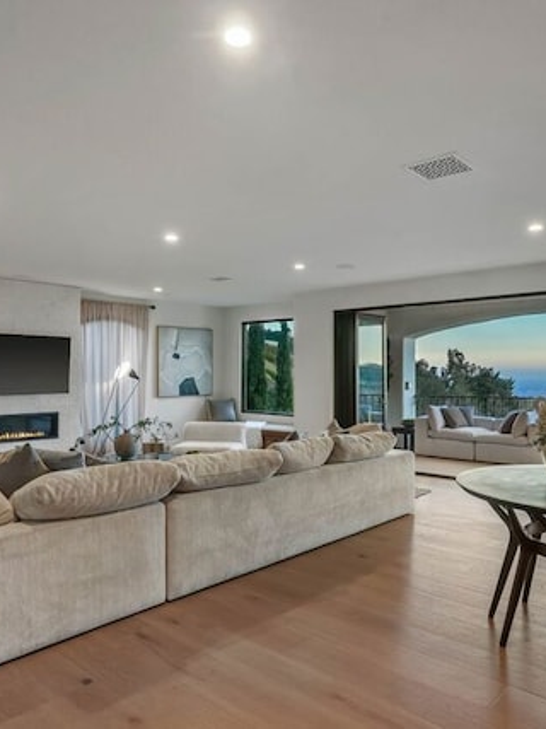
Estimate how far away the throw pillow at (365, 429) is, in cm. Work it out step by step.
Endpoints: (347, 430), (382, 426)
Actual size ≈ 31.4 cm
Size in pixels = sqrt((382 - 347)^2 + (430 - 426)^2) = 35 px
Focal length ≈ 550 px
Distance = focal length * actual size / size in pixels = 550 * 31.4 / 35 = 493.4 cm
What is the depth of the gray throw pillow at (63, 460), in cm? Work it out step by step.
Endpoints: (40, 460), (85, 460)
Actual size ≈ 24.8 cm
Size in pixels = 85 - 40 = 45 px
Distance = focal length * actual size / size in pixels = 550 * 24.8 / 45 = 303.1 cm
